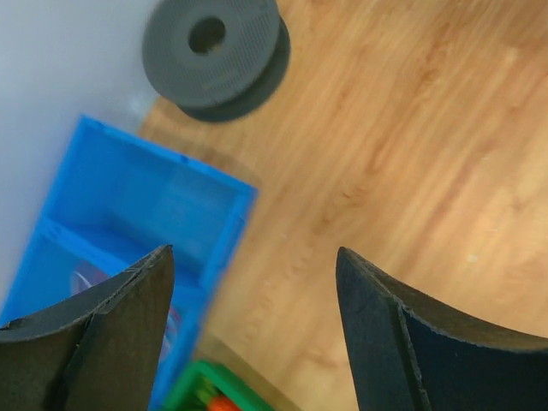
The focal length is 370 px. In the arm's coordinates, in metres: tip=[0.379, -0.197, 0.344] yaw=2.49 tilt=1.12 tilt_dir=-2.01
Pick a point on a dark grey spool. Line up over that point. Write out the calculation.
Dark grey spool: at (217, 42)
Spot straight below the gripper: (357, 270)
Error right in the image ≈ -0.165 m
Error up in the image ≈ 0.302 m
Image right, in the arm's axes = (cos(yaw), sin(yaw)) = (cos(2.49), sin(2.49)) = (-0.795, 0.606)
Image up, in the arm's axes = (-sin(yaw), cos(yaw)) = (-0.606, -0.795)
Move = error right * image right + error up * image up = -0.165 * (-0.795, 0.606) + 0.302 * (-0.606, -0.795) = (-0.052, -0.340) m
New position = tip + move = (0.379, -0.197) + (-0.052, -0.340) = (0.327, -0.537) m
Distance to move = sqrt((-0.052)^2 + (-0.340)^2) = 0.344 m
Lined up before moving (within 0.02 m)? 0.344 >= 0.02, so no
